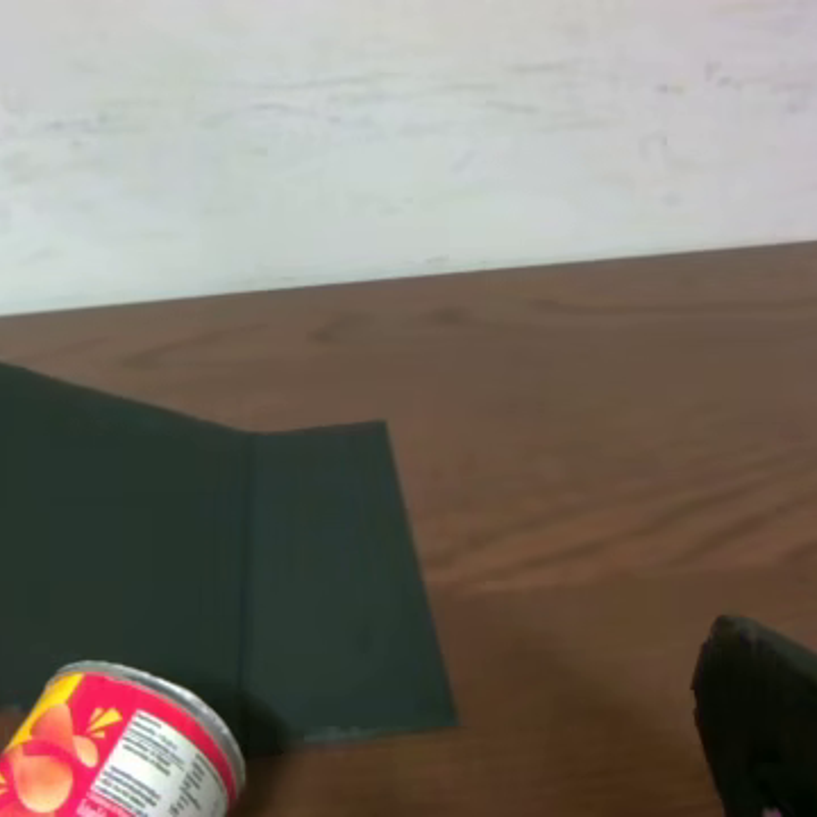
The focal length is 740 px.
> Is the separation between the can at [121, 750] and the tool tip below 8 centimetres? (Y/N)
N.
